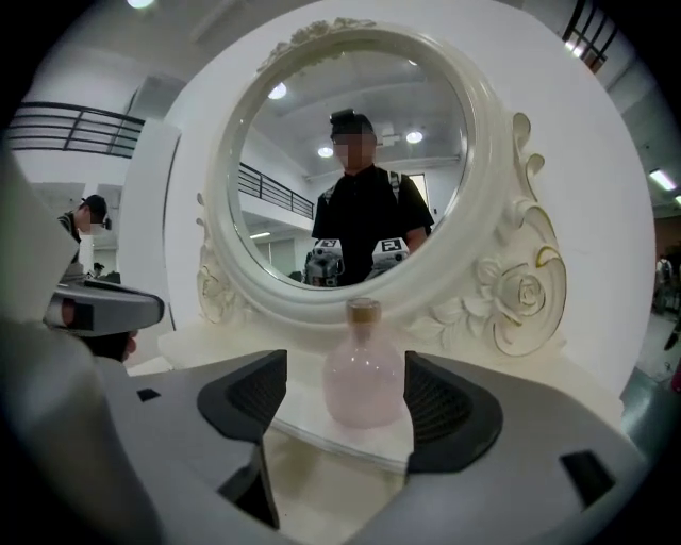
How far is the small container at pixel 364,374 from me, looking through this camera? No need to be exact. approximately 12 cm
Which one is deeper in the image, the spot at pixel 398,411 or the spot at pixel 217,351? the spot at pixel 217,351
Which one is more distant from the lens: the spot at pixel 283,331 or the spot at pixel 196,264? the spot at pixel 196,264
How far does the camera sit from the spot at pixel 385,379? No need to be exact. approximately 12 cm
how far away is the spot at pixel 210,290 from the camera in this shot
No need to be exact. approximately 28 cm
